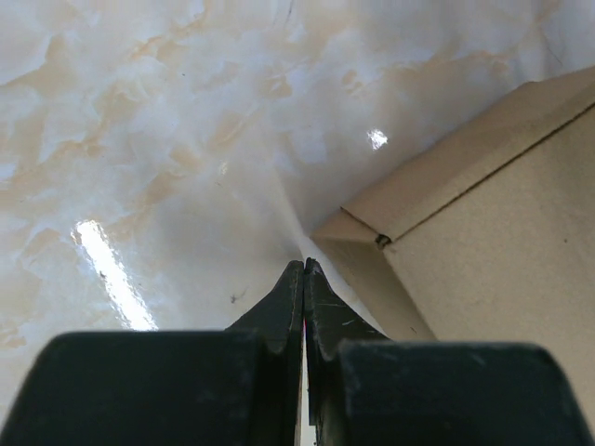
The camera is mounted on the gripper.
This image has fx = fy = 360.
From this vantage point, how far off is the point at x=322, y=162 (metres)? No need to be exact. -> 0.15 metres.
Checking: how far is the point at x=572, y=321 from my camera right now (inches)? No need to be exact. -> 5 inches.
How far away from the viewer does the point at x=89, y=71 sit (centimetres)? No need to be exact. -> 13 centimetres.
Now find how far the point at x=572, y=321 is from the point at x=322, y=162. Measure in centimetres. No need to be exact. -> 10 centimetres.
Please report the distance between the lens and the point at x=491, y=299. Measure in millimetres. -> 112 millimetres.
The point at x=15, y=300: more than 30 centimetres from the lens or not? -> No.
